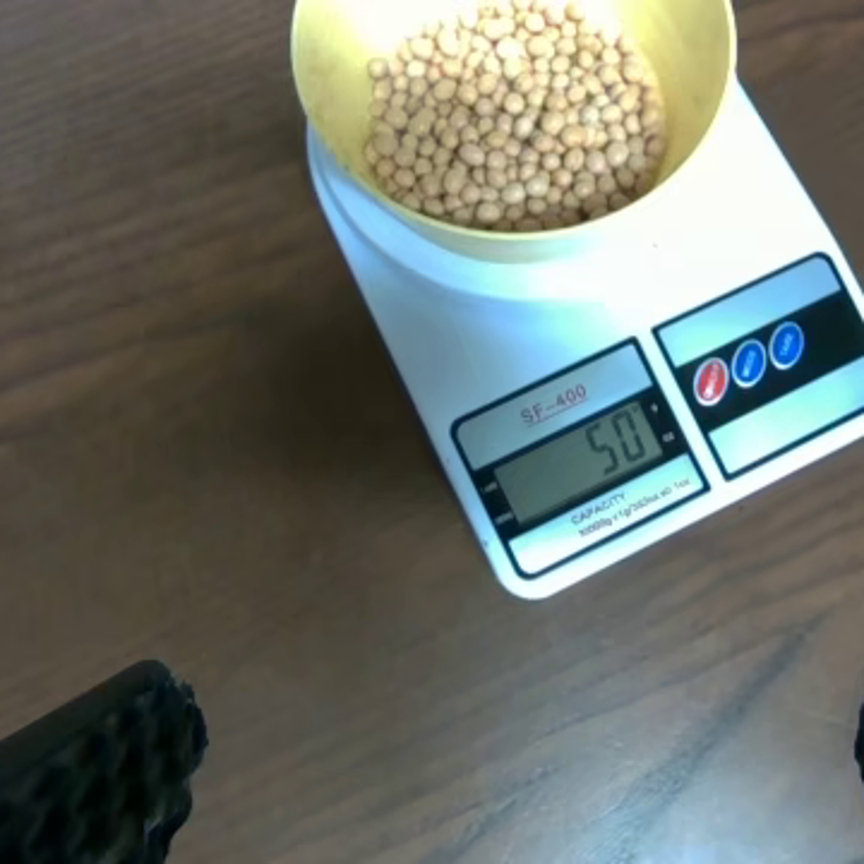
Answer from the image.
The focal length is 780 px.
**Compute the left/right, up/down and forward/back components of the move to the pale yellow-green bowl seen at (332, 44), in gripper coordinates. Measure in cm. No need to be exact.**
Left by 6 centimeters, up by 7 centimeters, forward by 17 centimeters

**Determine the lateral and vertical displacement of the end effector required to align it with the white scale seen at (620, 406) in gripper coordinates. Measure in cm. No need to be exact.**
Right by 3 centimeters, down by 3 centimeters

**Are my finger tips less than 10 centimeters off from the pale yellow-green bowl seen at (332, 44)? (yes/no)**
No

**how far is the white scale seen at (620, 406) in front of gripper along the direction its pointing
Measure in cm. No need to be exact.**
About 16 centimeters

